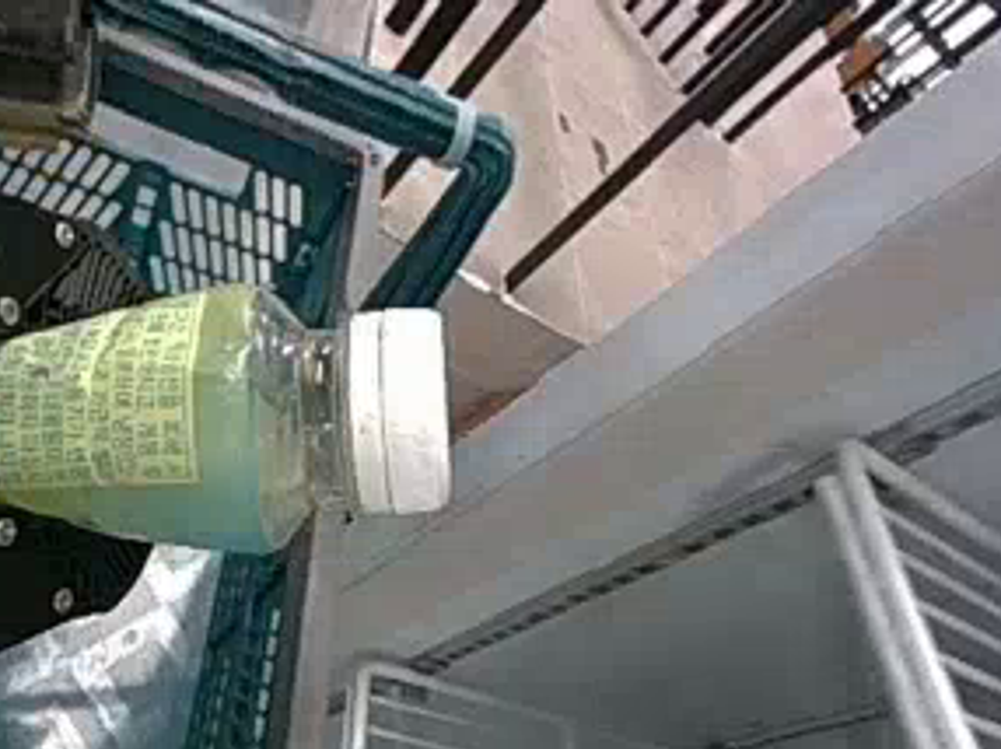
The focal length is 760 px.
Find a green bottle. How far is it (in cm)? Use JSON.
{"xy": [176, 421], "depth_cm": 13.5}
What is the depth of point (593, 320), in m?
1.355
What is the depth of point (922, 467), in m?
0.278
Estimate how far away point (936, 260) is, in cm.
21.0
